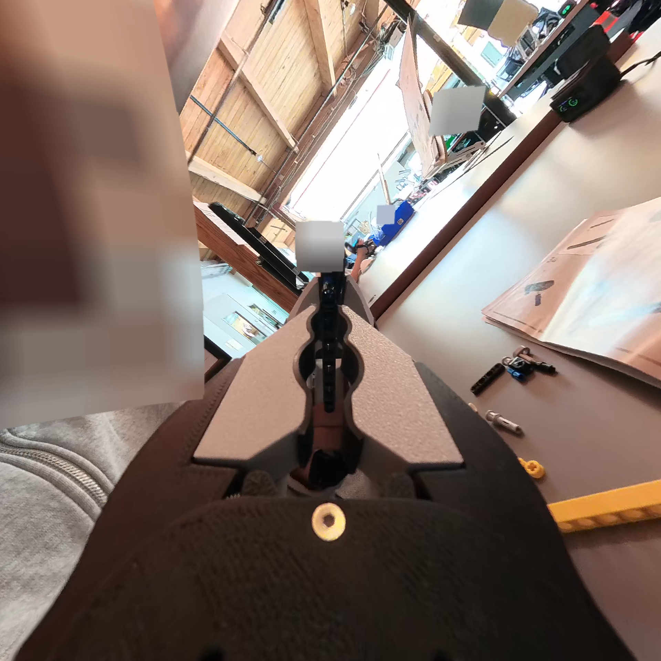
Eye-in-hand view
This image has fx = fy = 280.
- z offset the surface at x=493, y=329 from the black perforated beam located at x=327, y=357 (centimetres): 9.7
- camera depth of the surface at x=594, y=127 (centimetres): 38.7
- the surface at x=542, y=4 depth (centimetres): 377.8
